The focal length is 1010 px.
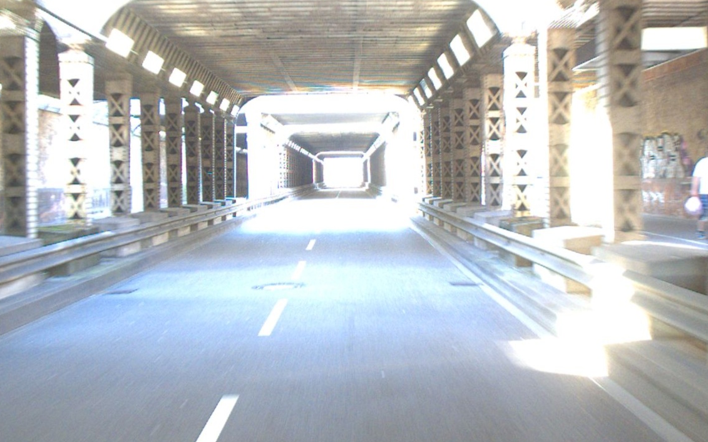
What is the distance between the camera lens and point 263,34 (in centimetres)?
2367

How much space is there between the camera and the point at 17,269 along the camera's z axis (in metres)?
12.7

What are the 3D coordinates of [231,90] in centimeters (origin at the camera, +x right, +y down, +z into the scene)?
(-451, -459, 3712)

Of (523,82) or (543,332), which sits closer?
(543,332)

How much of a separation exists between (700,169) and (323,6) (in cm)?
794

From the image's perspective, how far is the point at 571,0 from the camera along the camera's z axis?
1435 cm

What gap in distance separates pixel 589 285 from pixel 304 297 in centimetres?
378

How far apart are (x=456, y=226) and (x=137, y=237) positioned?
8.70m

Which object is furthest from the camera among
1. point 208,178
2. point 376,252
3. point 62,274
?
point 208,178

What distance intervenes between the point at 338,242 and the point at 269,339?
13.8 metres

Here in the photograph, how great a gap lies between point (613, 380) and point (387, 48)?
1982cm

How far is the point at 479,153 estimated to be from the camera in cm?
2426

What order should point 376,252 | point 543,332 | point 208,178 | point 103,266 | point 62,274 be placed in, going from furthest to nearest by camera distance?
point 208,178 > point 376,252 > point 103,266 > point 62,274 > point 543,332

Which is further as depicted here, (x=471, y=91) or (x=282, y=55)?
(x=282, y=55)

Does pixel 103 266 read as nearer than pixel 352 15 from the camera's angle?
Yes

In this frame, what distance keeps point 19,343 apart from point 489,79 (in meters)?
12.8

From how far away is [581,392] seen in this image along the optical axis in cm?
748

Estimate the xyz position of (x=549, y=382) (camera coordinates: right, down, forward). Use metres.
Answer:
(1.50, 1.18, 7.78)

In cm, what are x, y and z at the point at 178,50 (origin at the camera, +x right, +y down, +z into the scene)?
(-444, -413, 2551)

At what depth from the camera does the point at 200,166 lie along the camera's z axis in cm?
3088

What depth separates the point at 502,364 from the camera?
860cm

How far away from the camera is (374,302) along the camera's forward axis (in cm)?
1273

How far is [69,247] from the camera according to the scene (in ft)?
48.6
